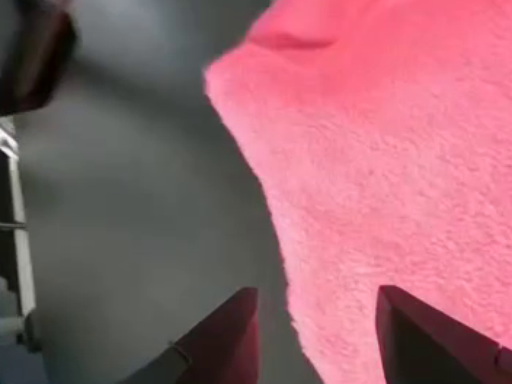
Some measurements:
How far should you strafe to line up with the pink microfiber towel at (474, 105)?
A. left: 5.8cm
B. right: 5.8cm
B
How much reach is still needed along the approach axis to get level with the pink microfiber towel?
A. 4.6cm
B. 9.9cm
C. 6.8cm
C
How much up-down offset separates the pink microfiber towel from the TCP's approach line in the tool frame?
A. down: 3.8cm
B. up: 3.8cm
B
